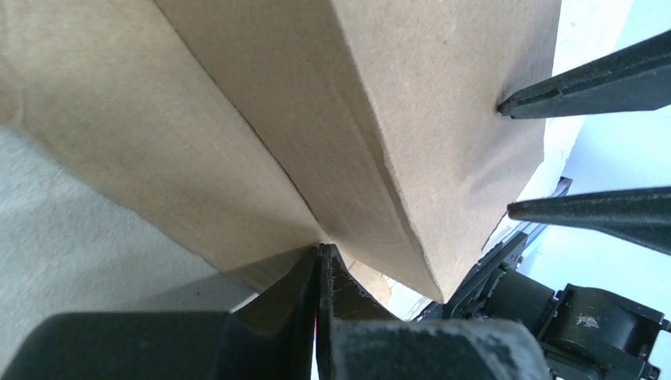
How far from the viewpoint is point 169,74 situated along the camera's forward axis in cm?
8.2

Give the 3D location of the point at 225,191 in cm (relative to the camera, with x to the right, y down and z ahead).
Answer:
(-3.5, 0.0, 10.5)

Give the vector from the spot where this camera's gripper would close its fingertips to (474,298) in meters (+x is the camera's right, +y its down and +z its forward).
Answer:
(0.152, 0.090, 0.216)

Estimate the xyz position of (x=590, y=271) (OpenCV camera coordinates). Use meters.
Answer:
(0.434, 0.136, 0.584)

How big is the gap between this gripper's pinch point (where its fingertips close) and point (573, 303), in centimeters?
30.6

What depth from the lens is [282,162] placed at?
0.110 metres

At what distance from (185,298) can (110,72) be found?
0.243 ft

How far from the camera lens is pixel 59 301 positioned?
0.087 metres

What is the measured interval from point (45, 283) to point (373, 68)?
9.3 centimetres

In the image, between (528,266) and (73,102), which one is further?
(528,266)

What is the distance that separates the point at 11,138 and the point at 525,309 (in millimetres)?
404

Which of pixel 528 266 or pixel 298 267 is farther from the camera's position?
pixel 528 266

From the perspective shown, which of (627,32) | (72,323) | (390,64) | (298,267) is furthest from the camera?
(627,32)

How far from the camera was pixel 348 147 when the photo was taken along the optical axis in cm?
8.1

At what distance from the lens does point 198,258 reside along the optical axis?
0.111m

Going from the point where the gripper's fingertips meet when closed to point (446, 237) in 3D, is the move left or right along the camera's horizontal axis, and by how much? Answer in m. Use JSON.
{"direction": "right", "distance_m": 0.045}

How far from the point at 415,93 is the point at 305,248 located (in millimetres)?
83

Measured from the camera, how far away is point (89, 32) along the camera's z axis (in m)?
0.069

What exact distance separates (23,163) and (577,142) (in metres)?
0.656

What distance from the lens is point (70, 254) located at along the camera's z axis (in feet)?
0.276

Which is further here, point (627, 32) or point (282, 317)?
point (627, 32)

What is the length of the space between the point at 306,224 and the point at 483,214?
0.073m

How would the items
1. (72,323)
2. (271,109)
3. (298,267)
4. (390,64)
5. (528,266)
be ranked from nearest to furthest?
(72,323)
(390,64)
(271,109)
(298,267)
(528,266)

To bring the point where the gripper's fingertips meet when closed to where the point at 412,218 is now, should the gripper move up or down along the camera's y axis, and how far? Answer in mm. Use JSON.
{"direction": "up", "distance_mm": 17}

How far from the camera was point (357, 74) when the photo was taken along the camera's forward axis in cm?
6.0

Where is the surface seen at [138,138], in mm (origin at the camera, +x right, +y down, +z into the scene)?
(-50, -13, 83)

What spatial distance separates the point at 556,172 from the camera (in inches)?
19.03
